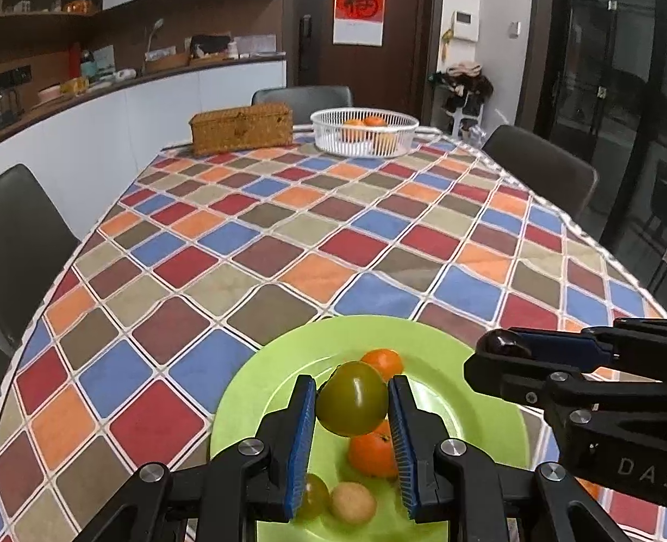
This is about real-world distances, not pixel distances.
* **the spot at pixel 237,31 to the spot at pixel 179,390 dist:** 2.045 m
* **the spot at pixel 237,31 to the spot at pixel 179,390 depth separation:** 1.299 m
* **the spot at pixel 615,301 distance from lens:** 0.339 m
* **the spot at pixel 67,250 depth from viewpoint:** 0.783 m
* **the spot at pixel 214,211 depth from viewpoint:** 0.502 m
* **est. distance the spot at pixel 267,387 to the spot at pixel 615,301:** 0.451 m
